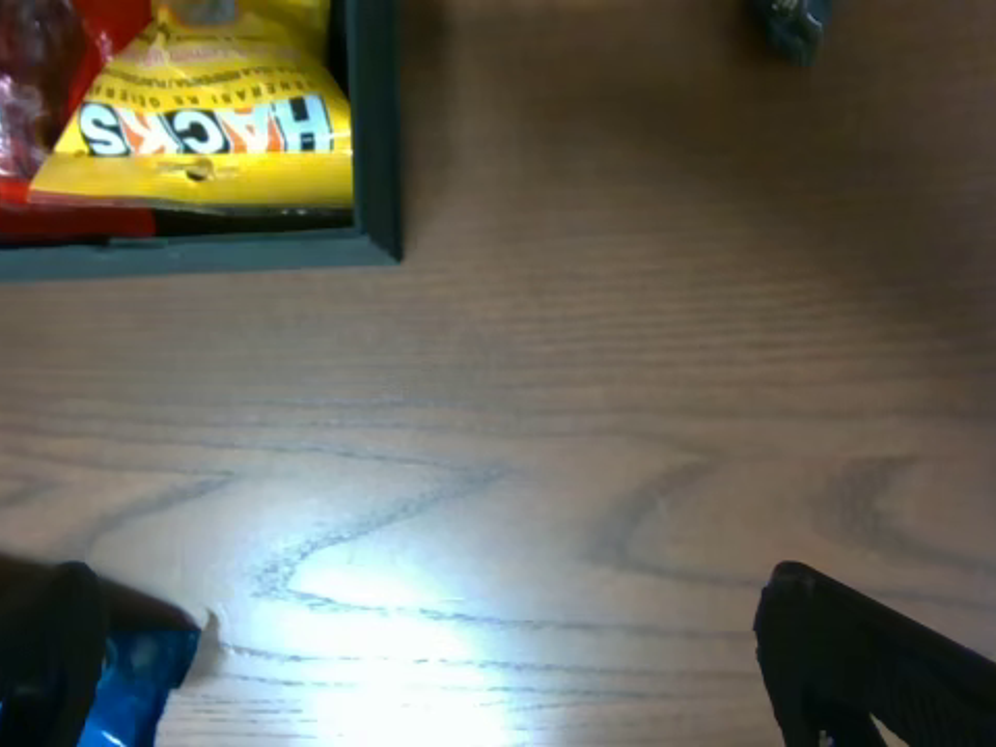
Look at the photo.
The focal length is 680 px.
Query: tcp to the red packet at <32, 94> along the approach axis, how far
In inches, please. Number only.
Result: 7.2
Query: Estimate the distance from the fingertips to the yellow packet at <218, 125>. In inches, please. Number only.
Result: 7.4
Query: To point directly at the red packet at <32, 94>, which way does the arm need to shift in the wrist camera view, upward or downward?
Result: up
Query: Is the red packet at <32, 94> found on the right side of the jaws from the camera's view? (Y/N)
Result: N.
